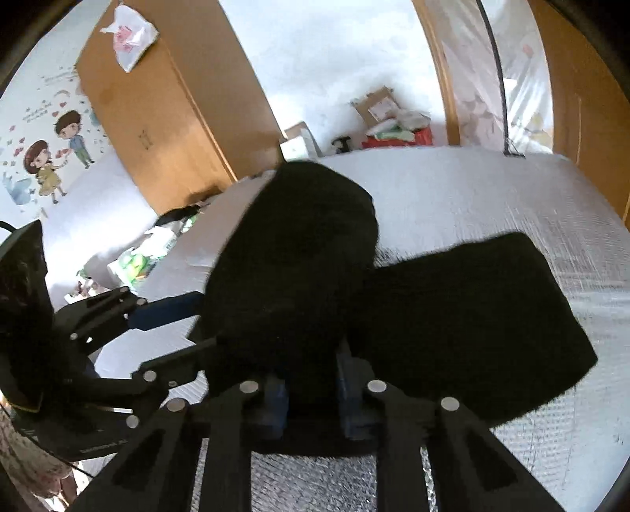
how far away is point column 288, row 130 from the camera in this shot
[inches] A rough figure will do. 51 inches.
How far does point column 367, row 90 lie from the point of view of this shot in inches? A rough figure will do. 38 inches.
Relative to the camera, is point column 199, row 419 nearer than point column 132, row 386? Yep.
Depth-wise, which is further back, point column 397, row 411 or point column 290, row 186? Point column 290, row 186.
